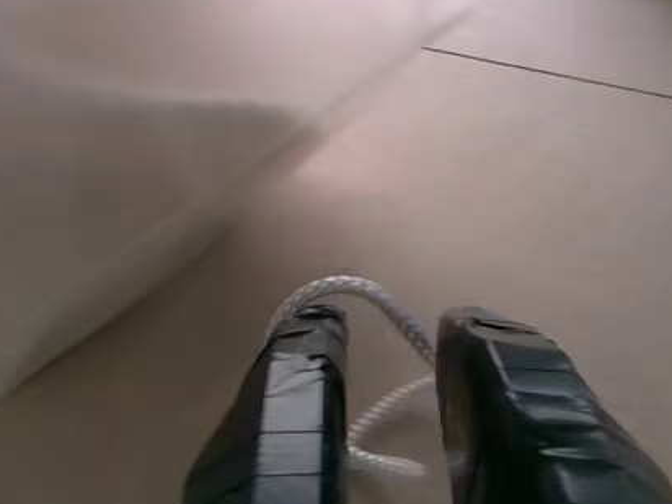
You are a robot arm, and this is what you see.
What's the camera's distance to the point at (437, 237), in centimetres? 17 cm
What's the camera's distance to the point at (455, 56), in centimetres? 24 cm
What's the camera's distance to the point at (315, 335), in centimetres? 8 cm
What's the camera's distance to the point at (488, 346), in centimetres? 8 cm
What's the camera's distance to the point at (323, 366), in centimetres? 7 cm
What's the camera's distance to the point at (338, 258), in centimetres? 16 cm
